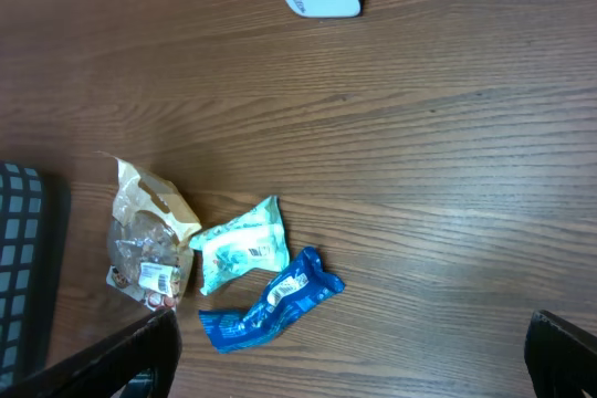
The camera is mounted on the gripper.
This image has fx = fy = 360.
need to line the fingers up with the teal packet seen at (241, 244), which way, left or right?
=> left
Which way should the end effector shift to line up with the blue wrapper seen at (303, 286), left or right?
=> left
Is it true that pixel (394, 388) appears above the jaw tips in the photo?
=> no
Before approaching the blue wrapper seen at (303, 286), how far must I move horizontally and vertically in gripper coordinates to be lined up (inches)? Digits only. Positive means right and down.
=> (-2.0, 6.6)
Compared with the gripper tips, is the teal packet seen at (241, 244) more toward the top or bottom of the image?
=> top
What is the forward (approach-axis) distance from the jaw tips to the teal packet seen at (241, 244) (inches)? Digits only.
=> 10.4
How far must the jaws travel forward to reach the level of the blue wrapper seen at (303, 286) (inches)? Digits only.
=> 8.9
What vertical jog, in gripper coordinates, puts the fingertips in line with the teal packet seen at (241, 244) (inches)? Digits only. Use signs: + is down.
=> 5.5
